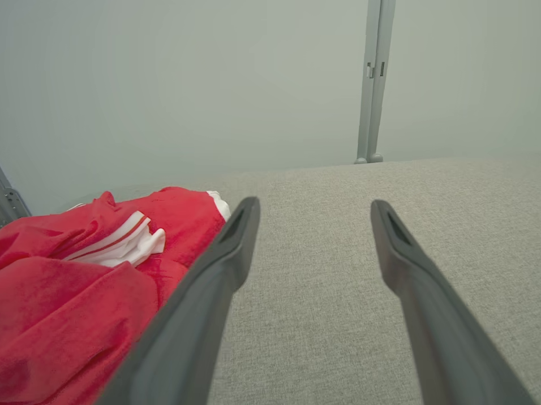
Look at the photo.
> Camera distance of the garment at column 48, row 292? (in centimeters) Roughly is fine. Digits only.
16
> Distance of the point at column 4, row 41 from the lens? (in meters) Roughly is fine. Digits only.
0.59
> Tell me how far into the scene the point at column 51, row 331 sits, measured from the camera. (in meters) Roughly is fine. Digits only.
0.16
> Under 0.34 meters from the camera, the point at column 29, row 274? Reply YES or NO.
YES.
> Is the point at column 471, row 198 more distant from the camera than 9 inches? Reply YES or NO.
YES.
